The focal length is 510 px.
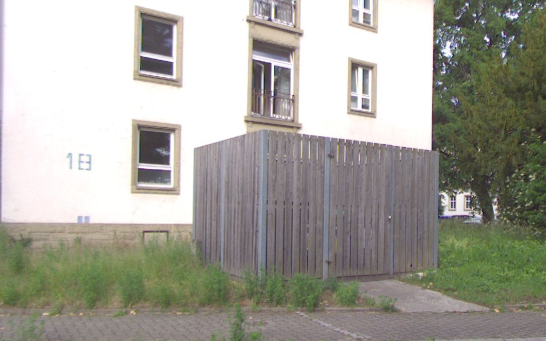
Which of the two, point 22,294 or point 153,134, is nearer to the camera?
point 22,294

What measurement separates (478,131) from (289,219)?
1696 centimetres

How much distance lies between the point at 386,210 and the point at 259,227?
8.76 feet

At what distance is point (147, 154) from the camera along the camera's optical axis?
67.2ft

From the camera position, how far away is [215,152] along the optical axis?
10294mm

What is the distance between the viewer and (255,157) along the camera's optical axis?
870cm

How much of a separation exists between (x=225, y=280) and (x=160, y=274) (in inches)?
52.1

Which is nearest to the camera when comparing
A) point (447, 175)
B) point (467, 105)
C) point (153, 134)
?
point (153, 134)

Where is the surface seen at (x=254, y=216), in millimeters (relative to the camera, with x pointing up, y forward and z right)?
(-735, 8651, -289)

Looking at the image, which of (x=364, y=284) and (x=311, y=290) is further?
(x=364, y=284)

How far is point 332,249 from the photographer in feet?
29.5

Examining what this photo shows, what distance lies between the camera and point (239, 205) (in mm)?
9146

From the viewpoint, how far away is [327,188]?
354 inches

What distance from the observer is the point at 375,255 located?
9.40m

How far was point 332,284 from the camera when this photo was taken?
8.24 metres

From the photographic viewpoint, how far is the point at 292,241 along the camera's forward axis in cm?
861

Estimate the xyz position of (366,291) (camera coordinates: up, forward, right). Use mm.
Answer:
(-1870, 8035, 1507)

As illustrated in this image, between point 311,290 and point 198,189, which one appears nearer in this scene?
point 311,290

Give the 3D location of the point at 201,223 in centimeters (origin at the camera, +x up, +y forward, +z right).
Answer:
(-107, 1080, -144)

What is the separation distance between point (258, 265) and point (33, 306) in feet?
10.8

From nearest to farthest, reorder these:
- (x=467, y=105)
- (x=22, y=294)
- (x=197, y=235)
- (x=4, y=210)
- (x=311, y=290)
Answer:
(x=311, y=290) < (x=22, y=294) < (x=197, y=235) < (x=4, y=210) < (x=467, y=105)

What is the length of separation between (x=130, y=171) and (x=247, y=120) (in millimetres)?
4463

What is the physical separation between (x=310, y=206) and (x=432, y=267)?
3.10 metres
